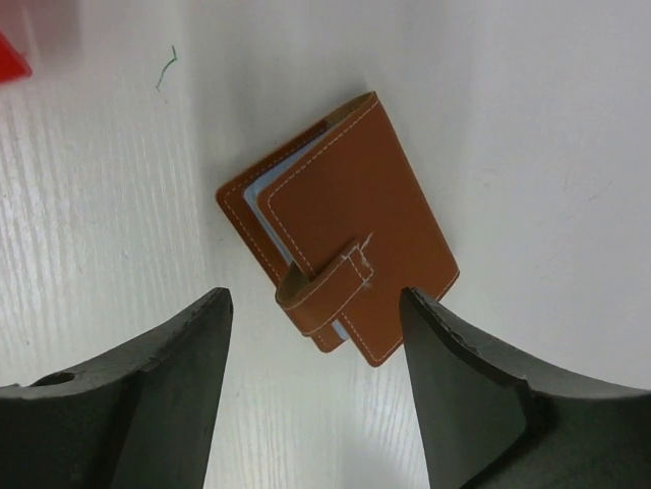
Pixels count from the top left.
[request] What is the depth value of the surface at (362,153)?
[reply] 17.9 centimetres
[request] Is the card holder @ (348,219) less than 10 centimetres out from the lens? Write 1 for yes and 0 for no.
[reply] 0
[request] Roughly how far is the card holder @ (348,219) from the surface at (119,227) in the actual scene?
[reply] 9.4 centimetres
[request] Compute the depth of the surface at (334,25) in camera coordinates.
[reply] 17.9 centimetres
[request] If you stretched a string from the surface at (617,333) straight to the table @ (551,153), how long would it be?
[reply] 15.6 centimetres
